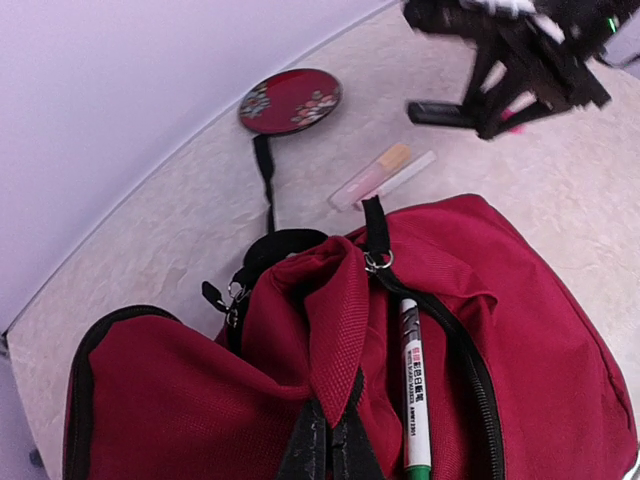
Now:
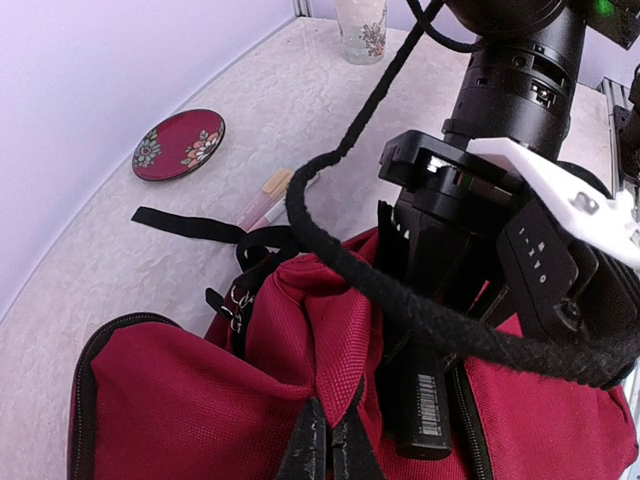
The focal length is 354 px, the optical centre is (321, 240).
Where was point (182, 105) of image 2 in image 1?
[295, 62]
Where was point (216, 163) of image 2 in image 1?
[328, 125]
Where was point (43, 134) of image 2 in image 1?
[147, 71]
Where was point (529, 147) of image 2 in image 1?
out of view
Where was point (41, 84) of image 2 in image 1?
[151, 21]
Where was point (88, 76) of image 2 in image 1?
[201, 19]
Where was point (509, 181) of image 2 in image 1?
moved
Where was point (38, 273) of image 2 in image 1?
[122, 209]
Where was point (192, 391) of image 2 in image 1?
moved
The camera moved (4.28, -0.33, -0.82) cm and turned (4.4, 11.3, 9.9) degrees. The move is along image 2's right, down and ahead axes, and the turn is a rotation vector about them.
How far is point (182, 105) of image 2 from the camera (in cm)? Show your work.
Same point in image 1: (295, 62)
Lens distortion: too large to triangulate
Depth by eye ≈ 59.4 cm
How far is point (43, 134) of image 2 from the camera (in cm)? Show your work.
Same point in image 1: (147, 71)
Lens distortion: too large to triangulate
Depth by eye ≈ 39.6 cm
